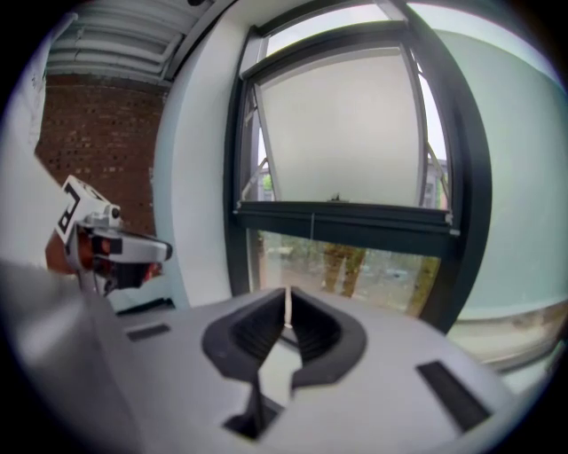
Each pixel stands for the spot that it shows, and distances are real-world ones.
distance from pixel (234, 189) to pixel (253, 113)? approximately 470 millimeters
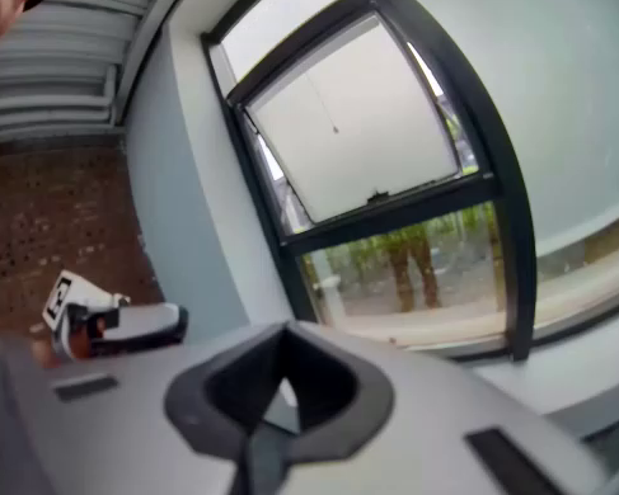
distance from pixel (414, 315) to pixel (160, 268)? approximately 1653 millimeters
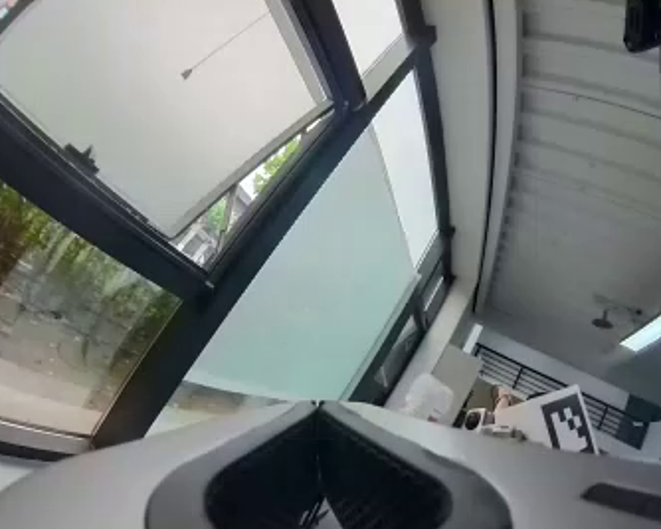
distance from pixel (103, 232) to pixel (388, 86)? approximately 1095 millimeters
